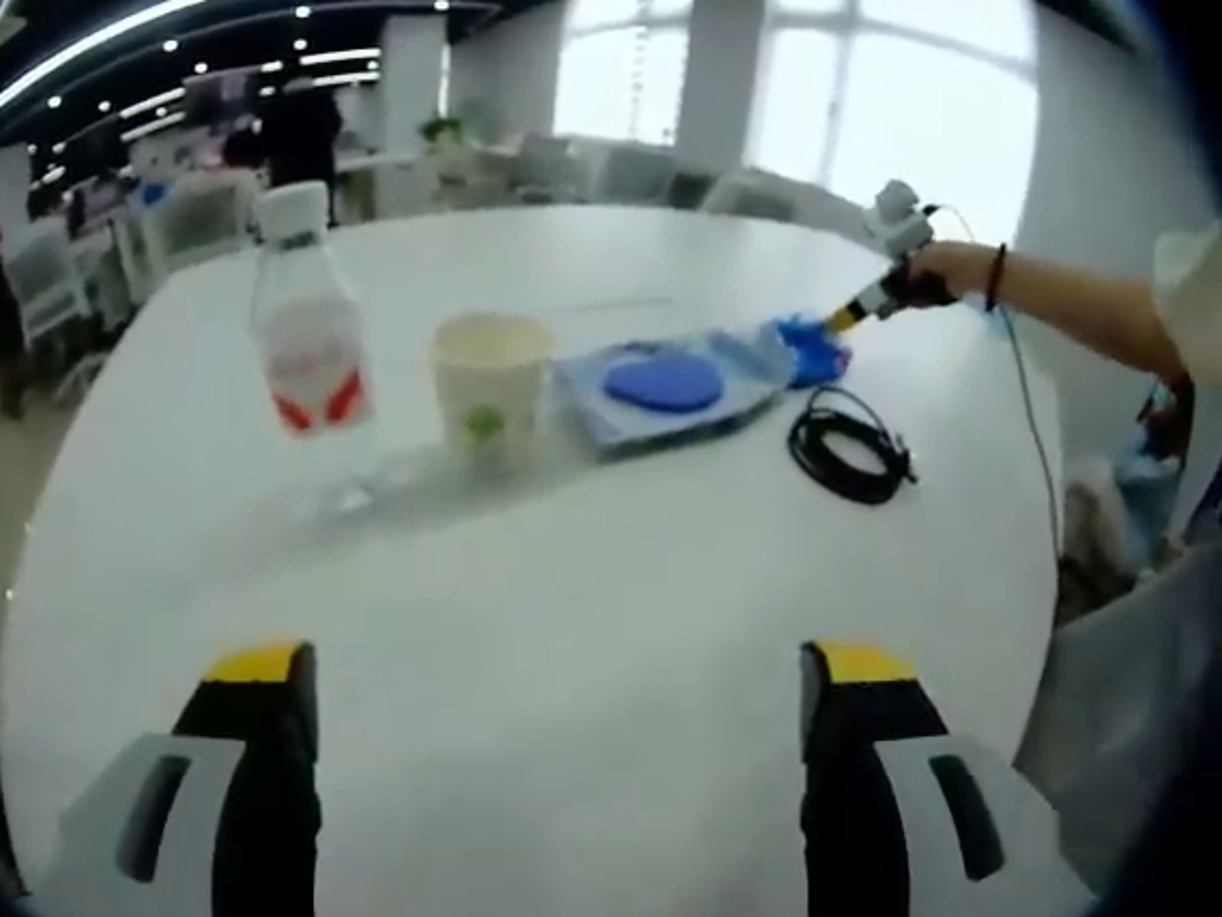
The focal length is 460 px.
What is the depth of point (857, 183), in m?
1.701
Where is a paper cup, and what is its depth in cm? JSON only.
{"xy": [490, 357], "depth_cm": 23.6}
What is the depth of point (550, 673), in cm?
18.3
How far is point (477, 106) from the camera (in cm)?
436.8
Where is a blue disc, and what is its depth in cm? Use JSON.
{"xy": [668, 381], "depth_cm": 35.6}
